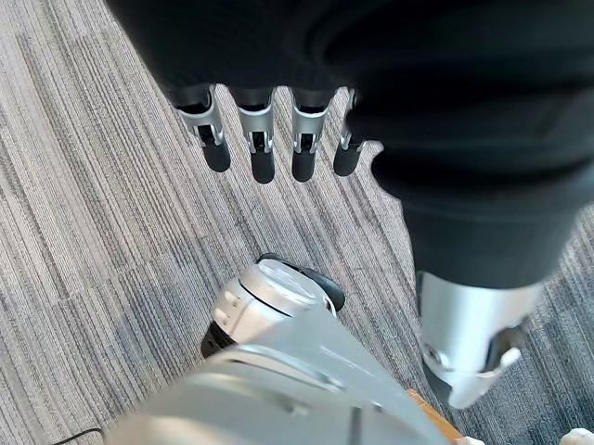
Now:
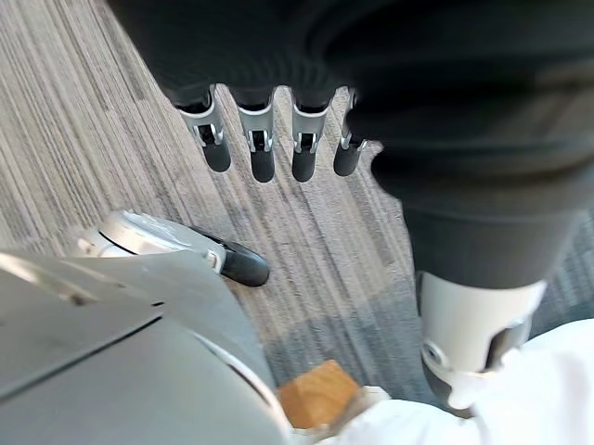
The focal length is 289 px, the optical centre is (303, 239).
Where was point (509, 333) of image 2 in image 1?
on the gripper
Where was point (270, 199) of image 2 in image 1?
[342, 224]
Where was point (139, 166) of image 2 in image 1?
[221, 196]
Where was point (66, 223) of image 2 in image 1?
[158, 252]
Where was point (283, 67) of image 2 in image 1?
on the gripper
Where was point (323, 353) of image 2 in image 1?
[401, 382]
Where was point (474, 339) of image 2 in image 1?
on the gripper
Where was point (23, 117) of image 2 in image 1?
[118, 154]
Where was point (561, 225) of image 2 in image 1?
on the gripper
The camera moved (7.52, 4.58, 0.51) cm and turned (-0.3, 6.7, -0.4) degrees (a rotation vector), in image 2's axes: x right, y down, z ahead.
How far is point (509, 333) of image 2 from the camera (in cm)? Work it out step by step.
Match in image 1: it moves with the camera, so can't triangulate
Depth: about 7.5 cm
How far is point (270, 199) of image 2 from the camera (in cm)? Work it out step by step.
Match in image 1: (342, 224)
Lens distortion: small
Corrected for the turn = (342, 224) rotated by (0.3, -6.7, 0.4) degrees = (308, 223)
Disparity in x = 308 - 270 = 38 px
Pixels from centre = 308 - 303 = 5 px
Depth = (focal length * move right - pixels from centre * move ahead) / disparity = (289 * 7.52 - 5 * 0.51) / 38 = (2173.28 - 2.55) / 38 = 2170.73 / 38 = 57.1 cm
